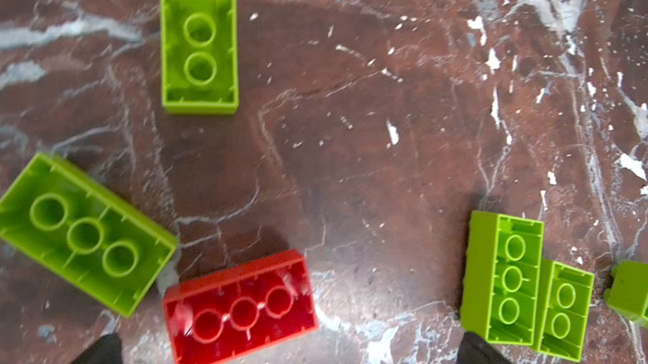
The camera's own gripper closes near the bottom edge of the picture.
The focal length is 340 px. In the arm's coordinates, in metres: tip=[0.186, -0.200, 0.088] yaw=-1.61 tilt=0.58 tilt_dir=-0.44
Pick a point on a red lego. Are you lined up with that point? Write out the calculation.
Red lego: pixel (241, 309)
Spot straight below the gripper: (251, 290)
Offset right in the picture ≈ -0.005 m
Offset up in the picture ≈ -0.008 m
Picture right, in the arm's axes = (cos(yaw), sin(yaw)) = (cos(-1.61), sin(-1.61)) = (-0.039, -0.999)
Picture up, in the arm's axes = (-sin(yaw), cos(yaw)) = (0.999, -0.039)
Move = offset right × picture right + offset up × picture up = -0.005 × (-0.039, -0.999) + (-0.008) × (0.999, -0.039) = (-0.008, 0.005) m
New position = tip + move = (0.186, -0.200) + (-0.008, 0.005) = (0.178, -0.195) m
Length of the move = √((-0.008)² + 0.005²) = 0.009 m
Lined up (within 0.02 m)? 0.009 < 0.02, so yes
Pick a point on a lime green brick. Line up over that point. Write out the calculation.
Lime green brick: pixel (566, 285)
Spot straight below the gripper: (251, 290)
Offset right in the picture ≈ 0.184 m
Offset up in the picture ≈ -0.011 m
Picture right, in the arm's axes = (cos(yaw), sin(yaw)) = (cos(-1.61), sin(-1.61)) = (-0.039, -0.999)
Picture up, in the arm's axes = (-sin(yaw), cos(yaw)) = (0.999, -0.039)
Move = offset right × picture right + offset up × picture up = 0.184 × (-0.039, -0.999) + (-0.011) × (0.999, -0.039) = (-0.018, -0.183) m
New position = tip + move = (0.186, -0.200) + (-0.018, -0.183) = (0.168, -0.383) m
Length of the move = √((-0.018)² + (-0.183)²) = 0.184 m
Lined up to begin with (within 0.02 m)? 0.184 ≥ 0.02, so no
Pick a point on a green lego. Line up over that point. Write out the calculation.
Green lego: pixel (60, 217)
Spot straight below the gripper: (251, 290)
Offset right in the picture ≈ -0.078 m
Offset up in the picture ≈ 0.033 m
Picture right, in the arm's axes = (cos(yaw), sin(yaw)) = (cos(-1.61), sin(-1.61)) = (-0.039, -0.999)
Picture up, in the arm's axes = (-sin(yaw), cos(yaw)) = (0.999, -0.039)
Move = offset right × picture right + offset up × picture up = -0.078 × (-0.039, -0.999) + 0.033 × (0.999, -0.039) = (0.036, 0.077) m
New position = tip + move = (0.186, -0.200) + (0.036, 0.077) = (0.222, -0.123) m
Length of the move = √(0.036² + 0.077²) = 0.085 m
Lined up to begin with (within 0.02 m)? 0.085 ≥ 0.02, so no
